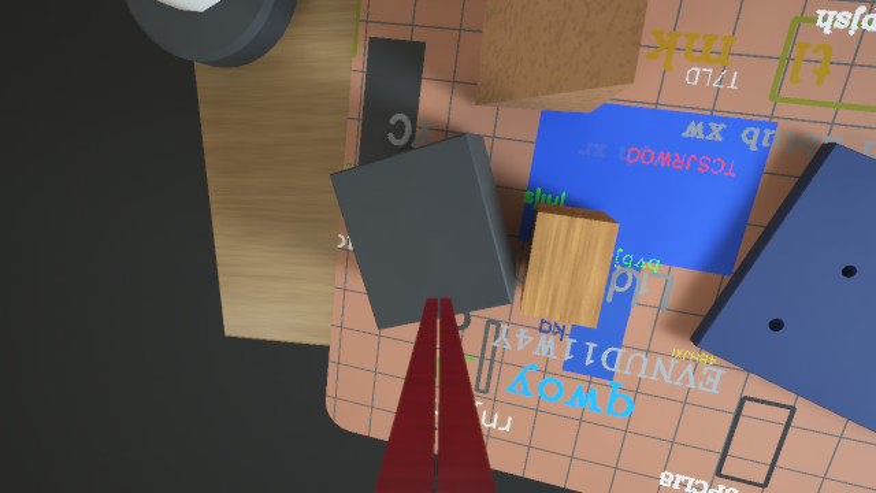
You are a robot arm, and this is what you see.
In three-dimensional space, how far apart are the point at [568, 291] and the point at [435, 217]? ~65 mm.
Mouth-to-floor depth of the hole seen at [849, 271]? ~5 mm.
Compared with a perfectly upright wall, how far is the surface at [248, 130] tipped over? ~90°.
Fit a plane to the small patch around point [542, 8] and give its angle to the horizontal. ~60°.
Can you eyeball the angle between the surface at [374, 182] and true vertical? ~90°.
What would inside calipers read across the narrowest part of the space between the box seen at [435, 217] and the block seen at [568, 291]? ~4 mm.
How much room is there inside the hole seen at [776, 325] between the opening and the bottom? ~4 mm.
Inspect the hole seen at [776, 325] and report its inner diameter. ~6 mm.
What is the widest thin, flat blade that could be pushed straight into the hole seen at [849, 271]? ~5 mm.
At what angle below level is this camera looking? ~73°.
